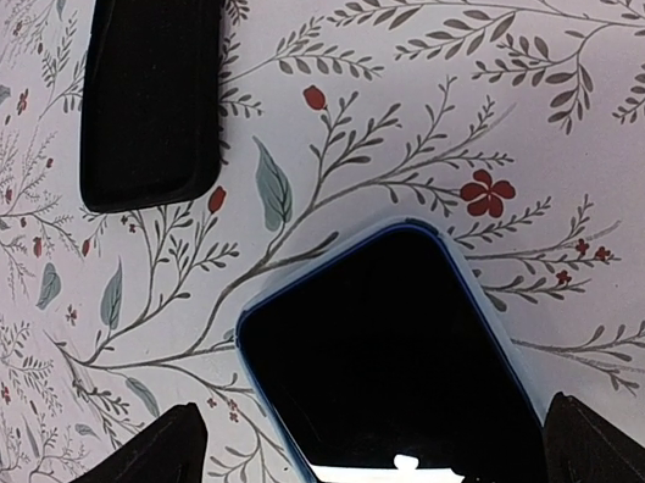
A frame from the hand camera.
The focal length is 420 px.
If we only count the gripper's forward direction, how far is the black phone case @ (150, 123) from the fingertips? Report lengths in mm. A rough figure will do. 90 millimetres in the pointing direction.
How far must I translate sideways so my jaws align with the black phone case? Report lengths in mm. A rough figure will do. Estimate: 89 millimetres left.
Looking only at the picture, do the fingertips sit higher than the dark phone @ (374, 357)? No.
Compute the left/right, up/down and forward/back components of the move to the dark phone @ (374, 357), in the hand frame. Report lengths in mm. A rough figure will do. The fingertips need to go 1 millimetre right, 7 millimetres up and 20 millimetres forward.
